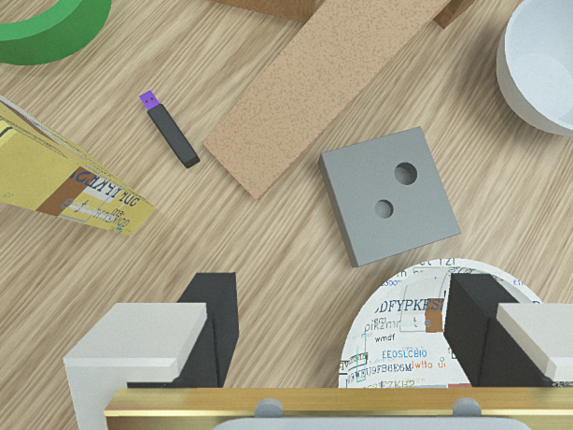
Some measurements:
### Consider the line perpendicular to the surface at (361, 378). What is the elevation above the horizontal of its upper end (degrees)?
51 degrees.

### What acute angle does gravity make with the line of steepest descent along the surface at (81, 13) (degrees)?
0 degrees.

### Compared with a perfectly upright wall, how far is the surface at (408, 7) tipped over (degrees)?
67 degrees.

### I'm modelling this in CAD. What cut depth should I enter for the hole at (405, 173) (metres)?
0.011 metres.

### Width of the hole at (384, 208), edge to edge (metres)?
0.011 metres.

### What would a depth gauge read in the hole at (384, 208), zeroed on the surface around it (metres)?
0.006 metres.

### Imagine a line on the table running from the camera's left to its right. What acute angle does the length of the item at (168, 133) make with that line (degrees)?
55 degrees.

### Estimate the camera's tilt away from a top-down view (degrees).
10 degrees.

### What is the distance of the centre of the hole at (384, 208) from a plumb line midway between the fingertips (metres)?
0.062 metres.

